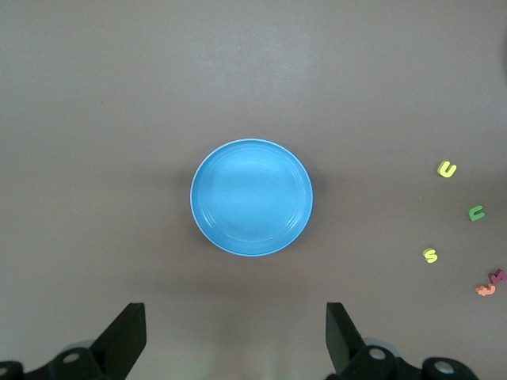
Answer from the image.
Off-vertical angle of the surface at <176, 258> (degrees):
90
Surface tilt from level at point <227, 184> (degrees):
1
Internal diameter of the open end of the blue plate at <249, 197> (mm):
185
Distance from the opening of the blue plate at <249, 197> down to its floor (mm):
19
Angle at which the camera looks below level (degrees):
76
